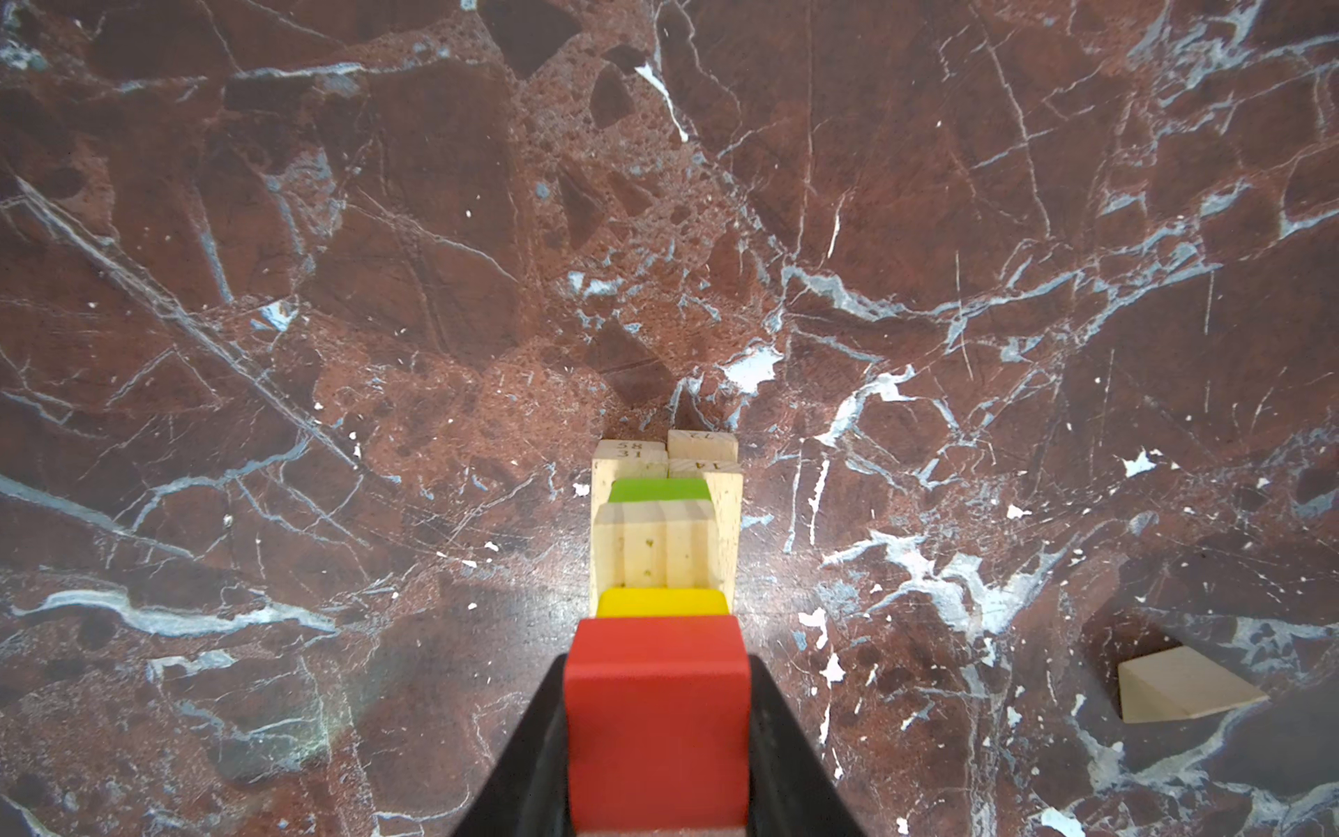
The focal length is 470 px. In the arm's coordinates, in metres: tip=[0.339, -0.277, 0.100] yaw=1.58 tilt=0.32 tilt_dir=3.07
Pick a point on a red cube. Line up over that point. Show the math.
Red cube: pixel (657, 675)
Where the gripper would land: (661, 688)
Error right in the image ~ -0.002 m
Error up in the image ~ 0.014 m
Image right, in the arm's axes = (cos(yaw), sin(yaw)) = (cos(1.58), sin(1.58)) = (-0.009, 1.000)
Image up, in the arm's axes = (-sin(yaw), cos(yaw)) = (-1.000, -0.009)
Move = error right * image right + error up * image up = -0.002 * (-0.009, 1.000) + 0.014 * (-1.000, -0.009) = (-0.014, -0.002) m
Goal = tip + move = (0.339, -0.277) + (-0.014, -0.002) = (0.325, -0.279) m
Distance to move = sqrt((-0.014)**2 + (-0.002)**2) = 0.014 m
Lined up to begin with (within 0.02 m)? 0.014 < 0.02, so yes
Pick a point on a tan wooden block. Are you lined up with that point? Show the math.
Tan wooden block: pixel (699, 446)
Where the gripper would land: (661, 688)
Error right in the image ~ 0.015 m
Error up in the image ~ 0.030 m
Image right, in the arm's axes = (cos(yaw), sin(yaw)) = (cos(1.58), sin(1.58)) = (-0.009, 1.000)
Image up, in the arm's axes = (-sin(yaw), cos(yaw)) = (-1.000, -0.009)
Move = error right * image right + error up * image up = 0.015 * (-0.009, 1.000) + 0.030 * (-1.000, -0.009) = (-0.030, 0.015) m
Goal = tip + move = (0.339, -0.277) + (-0.030, 0.015) = (0.309, -0.262) m
Distance to move = sqrt((-0.030)**2 + 0.015**2) = 0.034 m
Lined up (within 0.02 m)? 0.034 >= 0.02, so no
